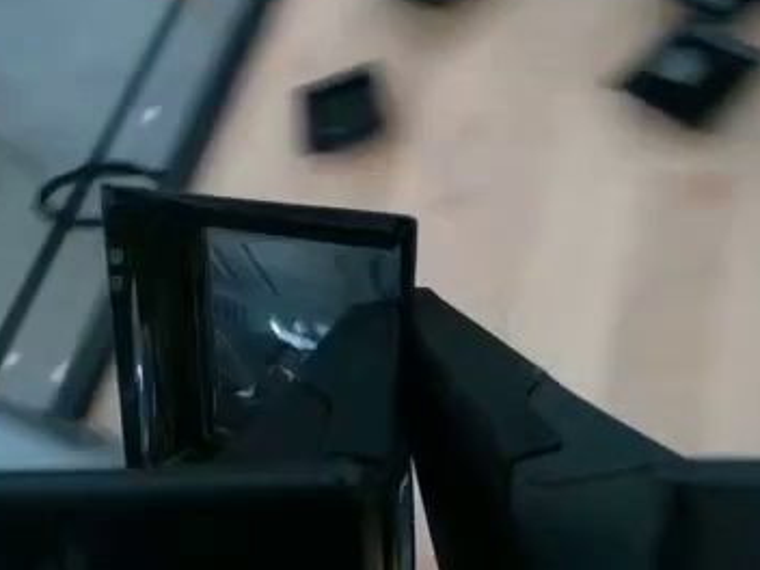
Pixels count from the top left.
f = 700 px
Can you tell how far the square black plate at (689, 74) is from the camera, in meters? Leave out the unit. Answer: 0.396
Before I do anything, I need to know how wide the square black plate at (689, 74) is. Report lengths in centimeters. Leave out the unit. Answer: 5.8
